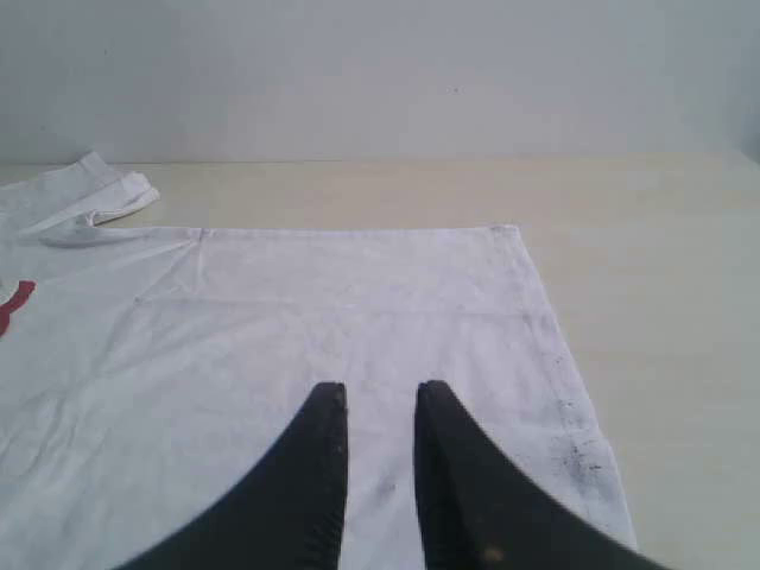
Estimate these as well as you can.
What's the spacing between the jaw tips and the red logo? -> around 437 millimetres
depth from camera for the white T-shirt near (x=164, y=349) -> around 405 millimetres
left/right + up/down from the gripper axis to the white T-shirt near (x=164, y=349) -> left 146 millimetres and down 124 millimetres
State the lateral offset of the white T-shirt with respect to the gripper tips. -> left 146 millimetres
